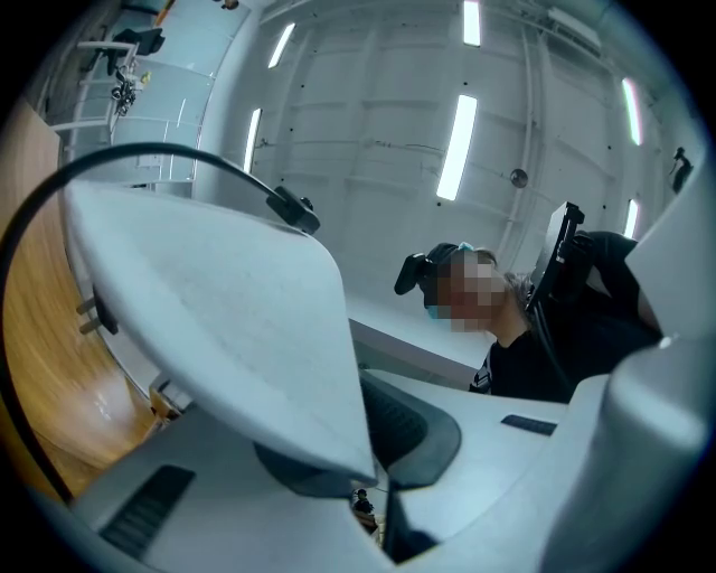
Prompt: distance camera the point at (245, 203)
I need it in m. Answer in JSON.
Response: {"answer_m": 3.0}

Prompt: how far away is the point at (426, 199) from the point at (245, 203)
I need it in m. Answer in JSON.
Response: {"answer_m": 3.5}

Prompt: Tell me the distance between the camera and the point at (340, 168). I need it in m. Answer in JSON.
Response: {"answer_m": 2.4}

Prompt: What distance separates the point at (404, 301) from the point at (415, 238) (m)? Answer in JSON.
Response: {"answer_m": 1.0}

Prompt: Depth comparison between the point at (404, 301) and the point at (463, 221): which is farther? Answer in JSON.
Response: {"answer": "point at (404, 301)"}

